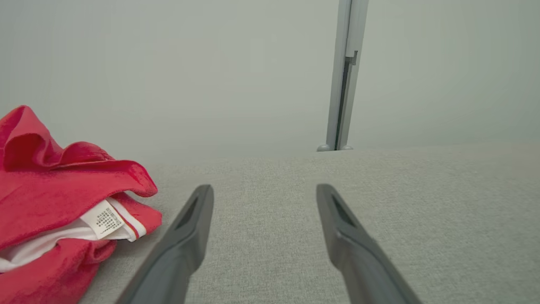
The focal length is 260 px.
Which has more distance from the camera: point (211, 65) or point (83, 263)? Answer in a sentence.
Ranking point (83, 263) and point (211, 65) by depth, the farther comes out as point (211, 65).
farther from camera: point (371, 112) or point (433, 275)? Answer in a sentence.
Depth comparison of point (371, 112) and point (433, 275): the farther is point (371, 112).
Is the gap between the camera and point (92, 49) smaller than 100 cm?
yes
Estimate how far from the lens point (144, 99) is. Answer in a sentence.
The camera sees point (144, 99) at a depth of 70.9 cm.
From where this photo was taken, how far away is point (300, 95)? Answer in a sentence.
From the lens, point (300, 95) is about 73.4 cm away.
